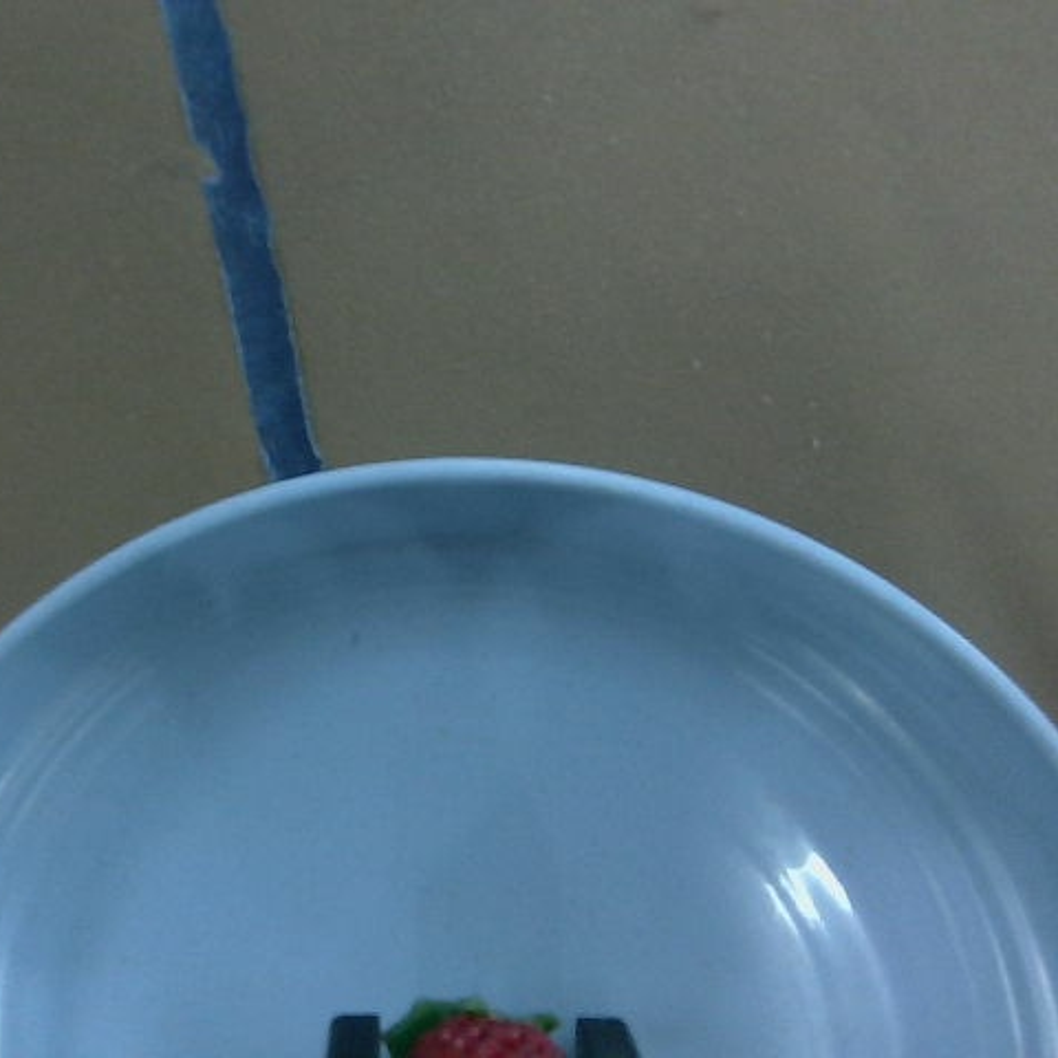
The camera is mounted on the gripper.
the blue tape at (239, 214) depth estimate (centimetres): 16.4
